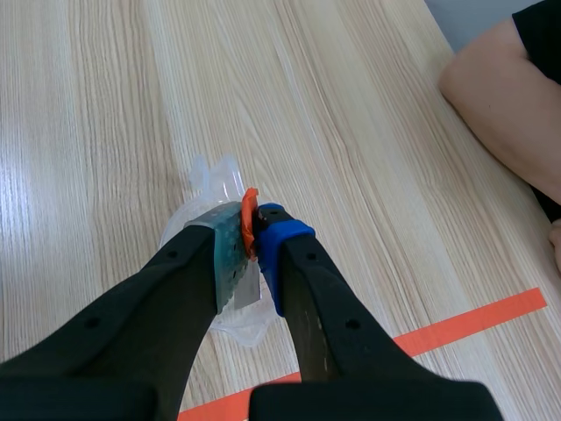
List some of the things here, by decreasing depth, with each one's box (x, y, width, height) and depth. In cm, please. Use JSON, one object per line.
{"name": "clear plastic container", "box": [160, 155, 116, 191], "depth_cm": 33.3}
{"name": "red tape strip", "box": [178, 288, 369, 133], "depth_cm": 26.4}

